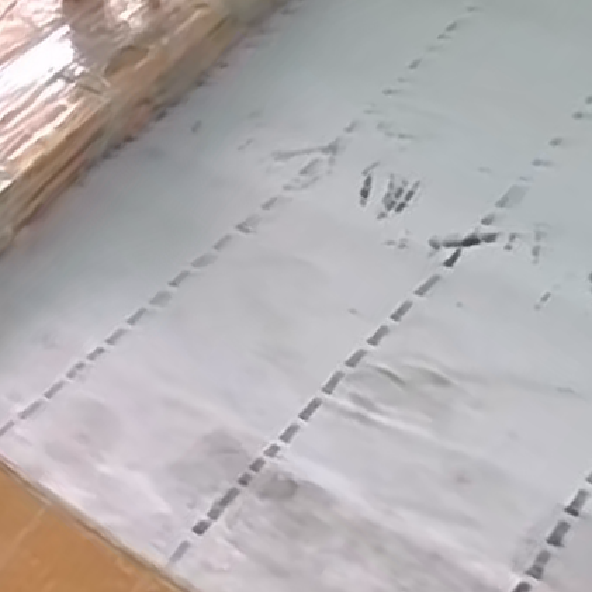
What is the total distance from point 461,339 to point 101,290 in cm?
20.3

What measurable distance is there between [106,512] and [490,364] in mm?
208

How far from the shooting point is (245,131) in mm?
684

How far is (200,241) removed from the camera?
1.998ft

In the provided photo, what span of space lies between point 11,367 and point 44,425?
4.2 centimetres

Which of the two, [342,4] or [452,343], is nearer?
[452,343]

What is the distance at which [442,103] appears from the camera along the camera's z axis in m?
0.688

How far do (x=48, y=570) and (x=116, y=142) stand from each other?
1.078ft

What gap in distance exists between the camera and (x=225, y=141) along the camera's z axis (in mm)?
676

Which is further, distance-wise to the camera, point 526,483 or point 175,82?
point 175,82

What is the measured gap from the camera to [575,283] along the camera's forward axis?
57.2 centimetres

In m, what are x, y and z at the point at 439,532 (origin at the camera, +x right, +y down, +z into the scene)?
(0.063, 0.105, 0.472)

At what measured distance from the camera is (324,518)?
1.574 feet

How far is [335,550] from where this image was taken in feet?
1.538

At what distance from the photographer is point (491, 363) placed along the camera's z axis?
0.537 meters

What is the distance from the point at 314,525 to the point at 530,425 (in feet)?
0.384

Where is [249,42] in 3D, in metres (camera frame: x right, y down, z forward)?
(-0.035, -0.192, 0.759)

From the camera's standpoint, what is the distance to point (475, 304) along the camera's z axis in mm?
567

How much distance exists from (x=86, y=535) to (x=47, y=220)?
270 millimetres

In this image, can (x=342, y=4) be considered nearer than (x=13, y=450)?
No

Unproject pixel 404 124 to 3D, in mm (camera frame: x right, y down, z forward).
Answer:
(71, -113, 674)

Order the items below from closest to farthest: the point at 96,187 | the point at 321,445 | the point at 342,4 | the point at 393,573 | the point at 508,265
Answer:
the point at 393,573 → the point at 321,445 → the point at 508,265 → the point at 96,187 → the point at 342,4

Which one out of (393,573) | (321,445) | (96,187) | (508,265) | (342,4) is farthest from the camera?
(342,4)
